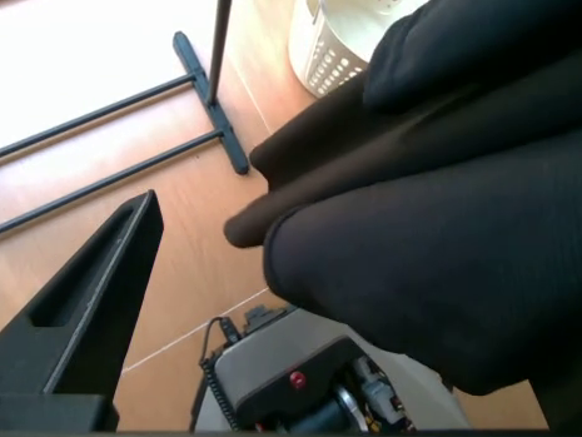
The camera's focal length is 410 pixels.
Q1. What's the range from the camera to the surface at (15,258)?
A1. 956 millimeters.

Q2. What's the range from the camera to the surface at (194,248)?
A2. 1065 millimeters.

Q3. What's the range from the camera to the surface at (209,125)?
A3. 1082 millimeters.

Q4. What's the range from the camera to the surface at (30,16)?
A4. 966 millimeters.

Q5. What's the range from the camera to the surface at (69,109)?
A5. 991 millimeters.

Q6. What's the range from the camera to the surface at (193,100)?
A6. 1072 millimeters.

